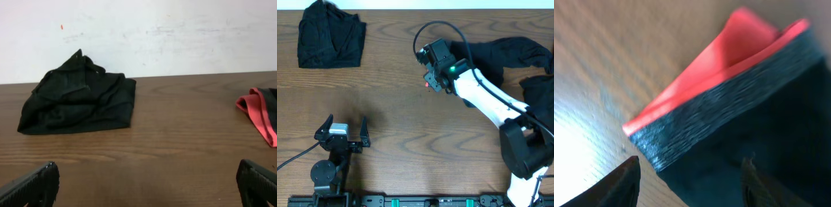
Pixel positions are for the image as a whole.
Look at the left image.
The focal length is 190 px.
Find the left/right offset of the coral waistband at [257, 115] relative to the tips of the gripper. (in centimetres)

right: 23.9

Tell me how much farther the gripper must advance to line up with the coral waistband at [257, 115]. (in centimetres) Number only.

27.1

